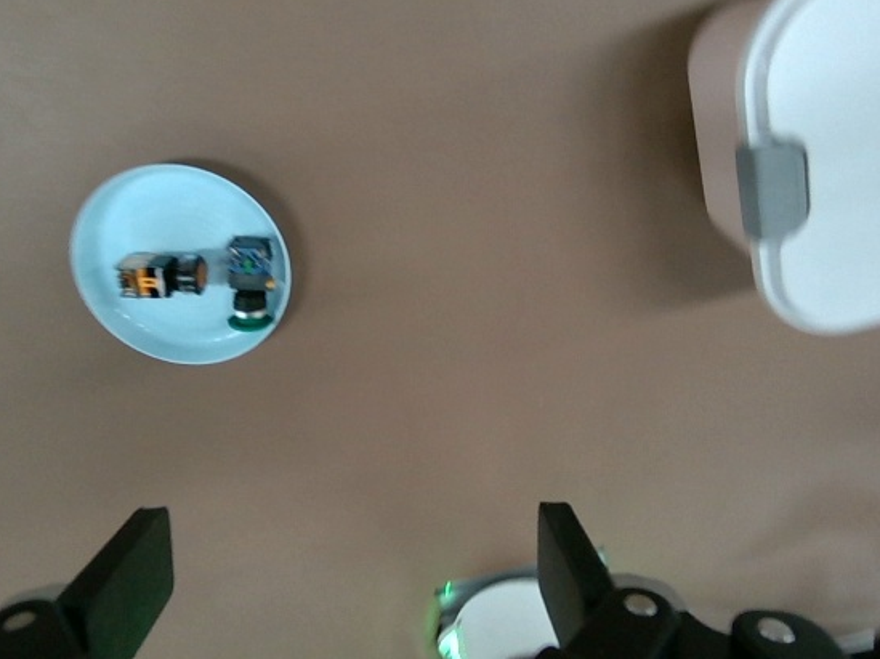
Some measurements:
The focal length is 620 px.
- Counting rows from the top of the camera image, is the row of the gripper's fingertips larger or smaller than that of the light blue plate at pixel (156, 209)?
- The row number is larger for the gripper's fingertips.
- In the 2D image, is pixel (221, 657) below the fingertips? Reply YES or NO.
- YES.
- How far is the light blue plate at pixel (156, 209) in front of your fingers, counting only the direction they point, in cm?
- About 37.9cm along the axis.
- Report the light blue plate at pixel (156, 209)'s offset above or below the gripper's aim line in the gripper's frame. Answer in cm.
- It's 9.1cm up in the gripper's frame.
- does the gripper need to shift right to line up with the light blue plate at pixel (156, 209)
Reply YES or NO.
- NO
